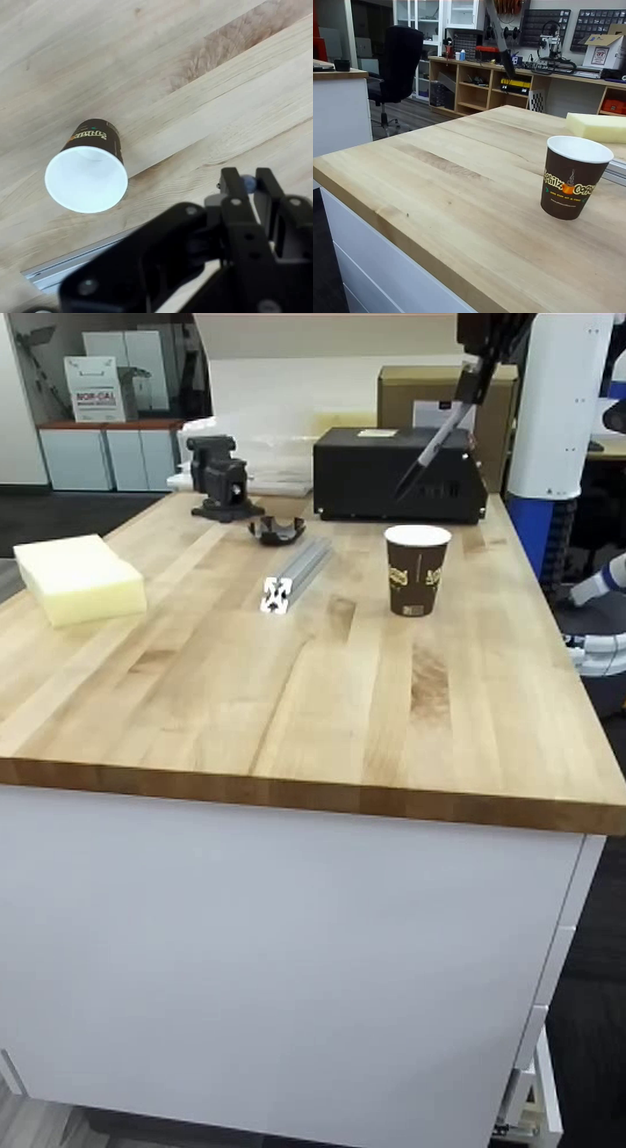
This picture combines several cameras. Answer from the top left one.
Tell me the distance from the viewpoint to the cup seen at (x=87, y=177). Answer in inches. 15.5in or so.
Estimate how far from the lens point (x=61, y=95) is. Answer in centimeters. I'd estimate 42.6cm.
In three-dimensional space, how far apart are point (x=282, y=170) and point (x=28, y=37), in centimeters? I'd say 40.8cm.
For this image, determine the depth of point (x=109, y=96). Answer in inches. About 16.9in from the camera.
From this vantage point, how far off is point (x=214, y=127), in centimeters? Looks like 46.2cm.
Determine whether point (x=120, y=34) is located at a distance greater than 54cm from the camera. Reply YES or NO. NO
